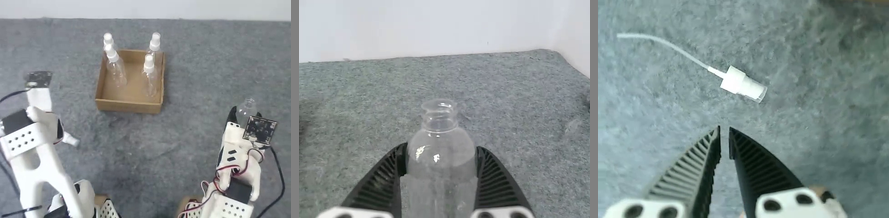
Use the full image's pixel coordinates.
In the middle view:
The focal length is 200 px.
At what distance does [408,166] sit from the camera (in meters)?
0.12

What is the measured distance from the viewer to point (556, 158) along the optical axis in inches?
10.48

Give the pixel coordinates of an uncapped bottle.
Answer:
(439, 119)

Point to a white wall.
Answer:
(435, 27)

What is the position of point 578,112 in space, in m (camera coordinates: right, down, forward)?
(0.210, 0.005, 0.333)

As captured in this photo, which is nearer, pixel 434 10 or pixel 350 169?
pixel 350 169

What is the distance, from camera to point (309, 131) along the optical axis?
0.28 meters

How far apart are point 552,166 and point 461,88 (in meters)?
0.19

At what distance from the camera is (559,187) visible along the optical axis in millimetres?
237

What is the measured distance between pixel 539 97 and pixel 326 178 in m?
0.34

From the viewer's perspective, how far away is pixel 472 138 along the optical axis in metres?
0.28

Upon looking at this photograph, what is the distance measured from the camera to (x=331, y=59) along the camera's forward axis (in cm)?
42.8

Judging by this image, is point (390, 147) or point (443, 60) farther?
point (443, 60)

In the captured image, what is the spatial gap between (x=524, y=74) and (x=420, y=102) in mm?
218

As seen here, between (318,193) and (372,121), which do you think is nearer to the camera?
(318,193)

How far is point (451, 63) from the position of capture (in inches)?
16.68

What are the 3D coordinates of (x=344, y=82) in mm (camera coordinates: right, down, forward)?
(-181, -46, 361)

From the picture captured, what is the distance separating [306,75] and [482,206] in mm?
412

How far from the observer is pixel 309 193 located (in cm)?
22.0
